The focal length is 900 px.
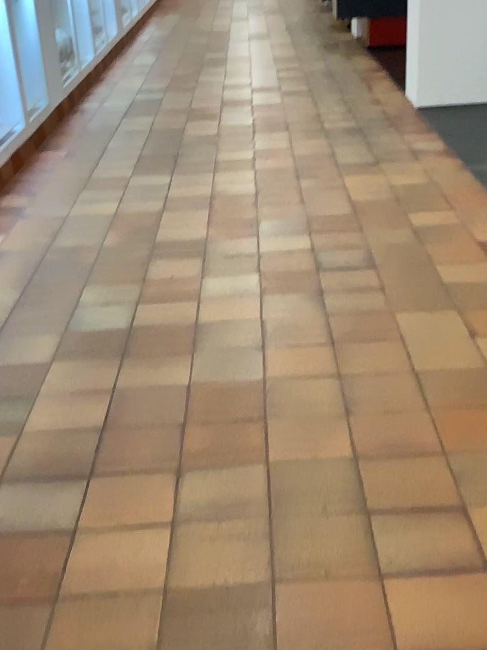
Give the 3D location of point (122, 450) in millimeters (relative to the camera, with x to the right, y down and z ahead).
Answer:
(-356, 370, 2665)

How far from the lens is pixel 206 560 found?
2.18 metres

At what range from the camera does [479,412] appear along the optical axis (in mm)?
2730

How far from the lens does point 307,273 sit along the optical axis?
3.80m

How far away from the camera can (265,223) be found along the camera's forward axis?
172 inches

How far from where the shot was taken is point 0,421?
287 centimetres

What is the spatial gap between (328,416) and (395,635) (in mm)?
930

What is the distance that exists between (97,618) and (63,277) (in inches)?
85.6

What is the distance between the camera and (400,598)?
2003mm

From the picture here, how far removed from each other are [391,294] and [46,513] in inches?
67.9

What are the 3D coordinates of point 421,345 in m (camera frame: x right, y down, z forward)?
(0.63, 0.07, 3.17)

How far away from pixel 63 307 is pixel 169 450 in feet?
4.12

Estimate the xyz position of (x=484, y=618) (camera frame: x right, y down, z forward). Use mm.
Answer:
(524, 638, 1928)

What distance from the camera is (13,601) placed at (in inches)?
82.6

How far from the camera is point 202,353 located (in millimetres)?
3210

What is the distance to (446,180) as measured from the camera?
4756mm
